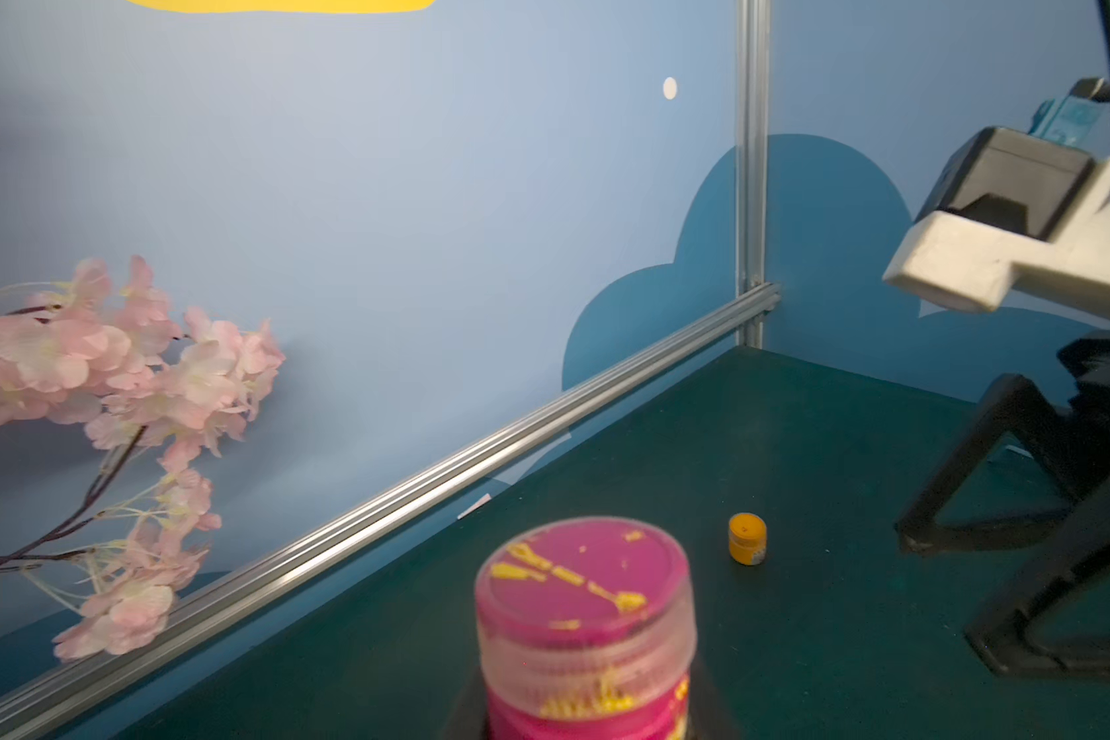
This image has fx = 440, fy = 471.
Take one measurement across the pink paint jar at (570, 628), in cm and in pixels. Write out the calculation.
Real size: about 3.4 cm
Opposite edges: (477, 628), (696, 628)
Size in pixels = 696 - 477 = 219 px
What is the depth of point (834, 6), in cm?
54.2
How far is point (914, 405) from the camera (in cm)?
57.8
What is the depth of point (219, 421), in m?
0.258
